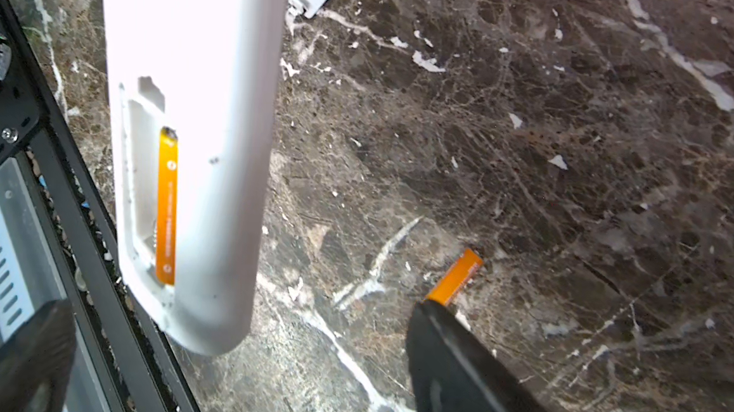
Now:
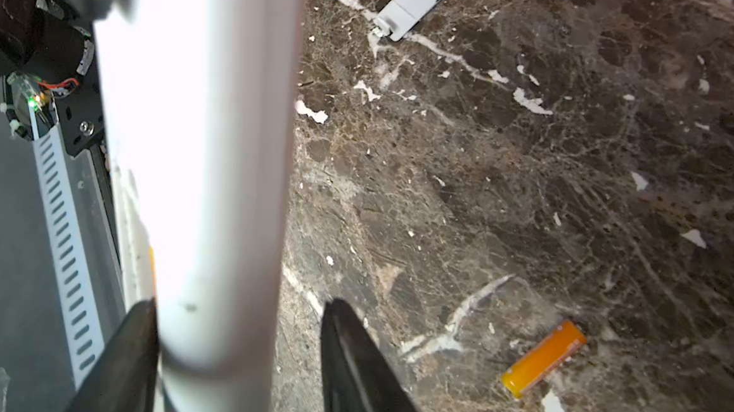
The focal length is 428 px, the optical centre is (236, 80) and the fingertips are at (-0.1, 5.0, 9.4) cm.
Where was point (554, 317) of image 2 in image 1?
[457, 247]
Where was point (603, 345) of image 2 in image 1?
[496, 264]
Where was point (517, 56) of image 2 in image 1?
[413, 23]
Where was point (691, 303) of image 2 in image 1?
[559, 216]
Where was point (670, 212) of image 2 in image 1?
[539, 144]
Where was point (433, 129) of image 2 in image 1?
[348, 96]
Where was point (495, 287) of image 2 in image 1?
[409, 229]
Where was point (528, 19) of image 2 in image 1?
out of view
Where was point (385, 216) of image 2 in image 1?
[311, 181]
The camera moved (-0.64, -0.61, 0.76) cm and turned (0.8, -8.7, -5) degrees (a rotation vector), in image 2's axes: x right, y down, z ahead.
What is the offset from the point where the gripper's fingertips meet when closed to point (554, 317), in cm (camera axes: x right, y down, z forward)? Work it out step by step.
Same point in image 1: (457, 247)
Lens distortion: small
Without the rotation = (457, 247) rotated by (-0.8, 8.7, 5) degrees = (531, 294)
Shift in x = 531 − 554 = -23 px
Pixels from centre = 531 − 236 = 295 px
Depth = (focal length × move right − pixels from centre × move ahead) / shift = (428 × (-0.64) − 295 × 0.76) / (-23) = (-273.92 − 224.2) / (-23) = -498.12 / (-23) = 21.7 cm
Right of the camera ≈ 16.2 cm
Down from the camera ≈ 11.3 cm
From the fingertips = (right, down, depth) − fingertips = (16.2, 11.3, 21.7) − (-0.1, 5.0, 9.4) = (16.3, 6.3, 12.3) cm
Between the fingers? no
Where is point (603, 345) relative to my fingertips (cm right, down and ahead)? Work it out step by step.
Same point in image 1: (496, 264)
Lens distortion: small
Without the rotation = (496, 264) rotated by (-0.8, 8.7, 5) degrees = (577, 320)
Shift in x = 577 − 603 = -26 px
Pixels from centre = 577 − 236 = 341 px
Depth = (focal length × move right − pixels from centre × move ahead) / shift = (428 × (-0.64) − 341 × 0.76) / (-26) = (-273.92 − 259.16) / (-26) = -533.08 / (-26) = 20.5 cm
Right of the camera ≈ 17.7 cm
Down from the camera ≈ 11.9 cm
From the fingertips = (right, down, depth) − fingertips = (17.7, 11.9, 20.5) − (-0.1, 5.0, 9.4) = (17.8, 6.9, 11.1) cm
Between the fingers? no
